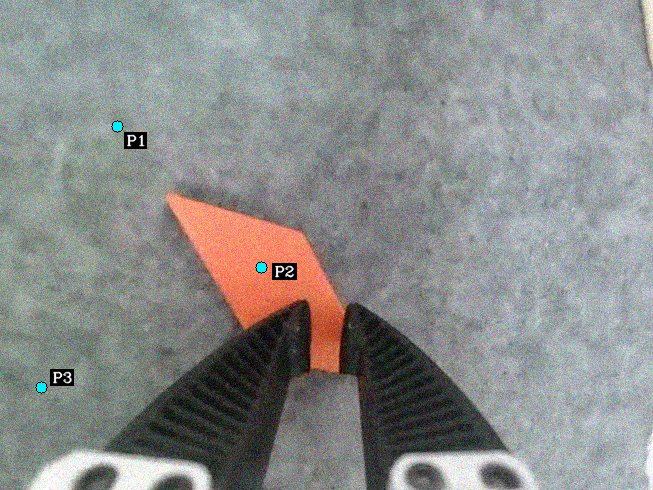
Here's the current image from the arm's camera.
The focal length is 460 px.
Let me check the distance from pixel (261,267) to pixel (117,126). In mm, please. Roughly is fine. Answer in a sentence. It's about 52 mm.
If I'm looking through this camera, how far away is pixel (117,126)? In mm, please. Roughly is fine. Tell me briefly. Looks like 117 mm.
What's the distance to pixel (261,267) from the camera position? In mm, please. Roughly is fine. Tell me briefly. 131 mm.
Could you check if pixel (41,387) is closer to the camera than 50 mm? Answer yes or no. no
